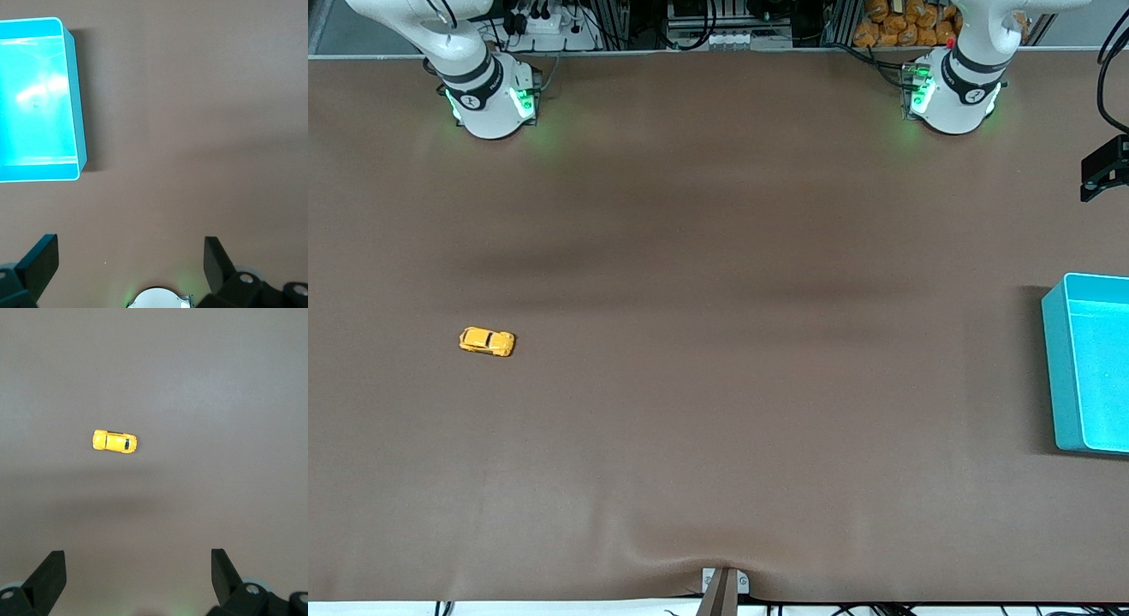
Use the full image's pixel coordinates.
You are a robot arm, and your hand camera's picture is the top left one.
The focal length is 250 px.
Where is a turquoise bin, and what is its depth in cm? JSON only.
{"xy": [77, 96], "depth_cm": 58.0}
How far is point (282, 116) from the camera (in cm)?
59.4
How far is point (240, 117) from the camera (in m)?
0.597
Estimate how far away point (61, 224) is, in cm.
68.1
